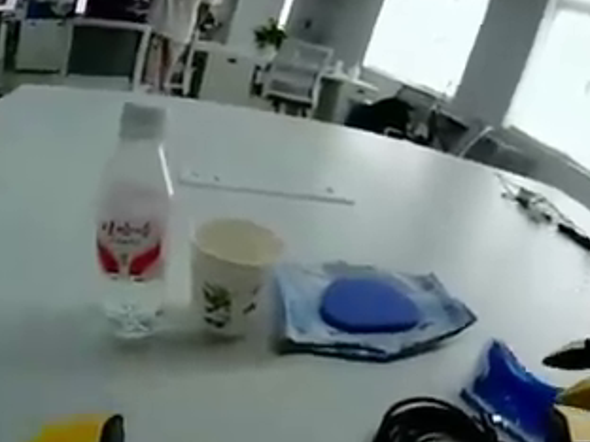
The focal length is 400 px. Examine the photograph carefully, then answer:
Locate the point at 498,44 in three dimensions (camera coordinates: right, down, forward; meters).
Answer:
(1.553, -1.417, 2.626)

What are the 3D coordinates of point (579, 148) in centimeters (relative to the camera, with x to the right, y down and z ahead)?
(182.1, -50.8, 208.6)

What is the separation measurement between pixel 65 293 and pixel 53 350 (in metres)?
0.067

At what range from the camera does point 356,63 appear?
4380 mm

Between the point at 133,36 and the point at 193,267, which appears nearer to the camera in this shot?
the point at 193,267

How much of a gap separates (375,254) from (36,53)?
498.1 cm

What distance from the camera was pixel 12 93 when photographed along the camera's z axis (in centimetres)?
79.2

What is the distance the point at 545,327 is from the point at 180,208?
516 millimetres

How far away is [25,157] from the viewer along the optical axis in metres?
0.505

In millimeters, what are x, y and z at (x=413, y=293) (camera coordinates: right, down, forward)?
(133, 81, 432)

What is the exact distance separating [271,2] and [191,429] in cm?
573.0

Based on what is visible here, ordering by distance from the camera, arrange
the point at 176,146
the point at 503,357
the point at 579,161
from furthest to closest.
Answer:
the point at 579,161 > the point at 176,146 > the point at 503,357

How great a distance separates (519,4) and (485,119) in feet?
3.333

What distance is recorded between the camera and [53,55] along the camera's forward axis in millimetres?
3831

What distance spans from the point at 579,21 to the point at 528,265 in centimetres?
254.0

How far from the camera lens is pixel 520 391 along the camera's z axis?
0.988 ft

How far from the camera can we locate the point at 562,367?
289 millimetres

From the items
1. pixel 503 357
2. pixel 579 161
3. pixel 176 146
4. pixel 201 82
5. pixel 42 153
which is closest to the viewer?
pixel 503 357

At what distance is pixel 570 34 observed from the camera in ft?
6.900

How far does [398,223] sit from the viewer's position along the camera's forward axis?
63.9cm

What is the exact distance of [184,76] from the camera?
294.3 centimetres

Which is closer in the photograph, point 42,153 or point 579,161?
point 42,153

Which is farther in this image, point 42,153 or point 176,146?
point 176,146
